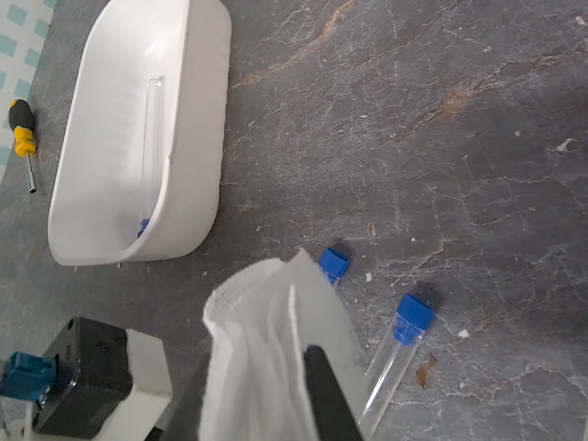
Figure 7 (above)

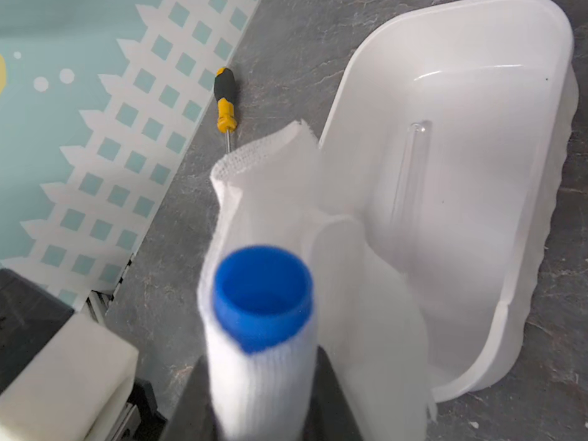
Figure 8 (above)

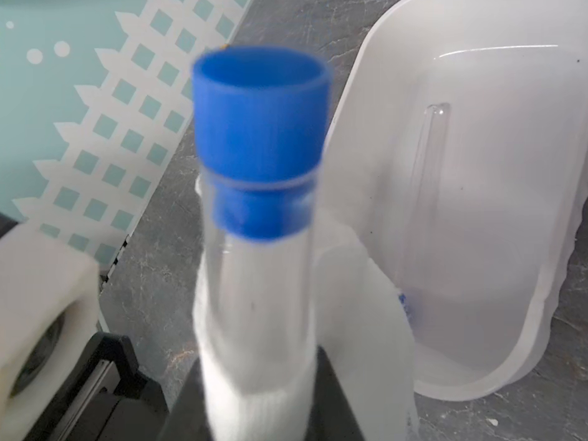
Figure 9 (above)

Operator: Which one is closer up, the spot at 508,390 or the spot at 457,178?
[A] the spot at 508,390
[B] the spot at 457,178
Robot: [A] the spot at 508,390
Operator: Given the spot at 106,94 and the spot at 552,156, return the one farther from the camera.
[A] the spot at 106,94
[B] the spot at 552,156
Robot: [A] the spot at 106,94
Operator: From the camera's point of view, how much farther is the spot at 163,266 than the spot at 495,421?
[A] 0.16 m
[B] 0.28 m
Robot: [B] 0.28 m
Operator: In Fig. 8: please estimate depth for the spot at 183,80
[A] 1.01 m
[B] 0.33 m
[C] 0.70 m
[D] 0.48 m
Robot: [C] 0.70 m
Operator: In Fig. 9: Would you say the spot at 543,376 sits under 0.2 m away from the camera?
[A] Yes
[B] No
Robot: [B] No
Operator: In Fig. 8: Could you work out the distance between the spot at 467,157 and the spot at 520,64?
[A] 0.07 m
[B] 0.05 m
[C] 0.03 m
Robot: [A] 0.07 m
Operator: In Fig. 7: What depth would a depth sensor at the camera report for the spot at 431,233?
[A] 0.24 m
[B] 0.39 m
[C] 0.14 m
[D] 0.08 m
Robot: [A] 0.24 m
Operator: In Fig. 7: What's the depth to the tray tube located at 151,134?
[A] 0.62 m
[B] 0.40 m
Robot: [B] 0.40 m
